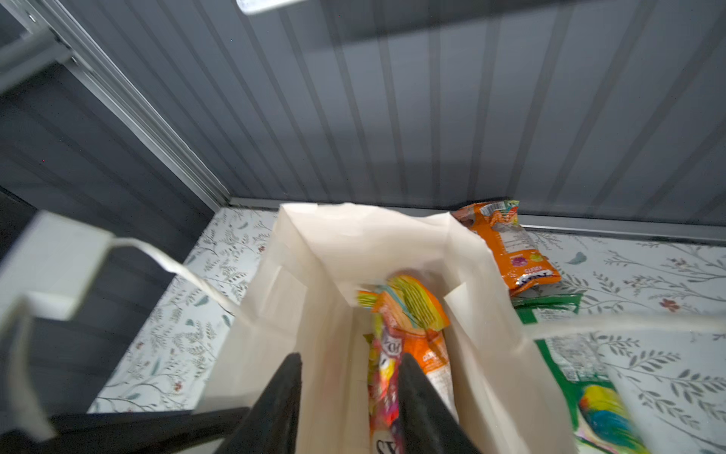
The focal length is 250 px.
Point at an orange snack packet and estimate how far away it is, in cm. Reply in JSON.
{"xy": [487, 218], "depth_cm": 39.3}
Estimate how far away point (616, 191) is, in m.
0.354
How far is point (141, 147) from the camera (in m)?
0.513
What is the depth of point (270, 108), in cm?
41.8
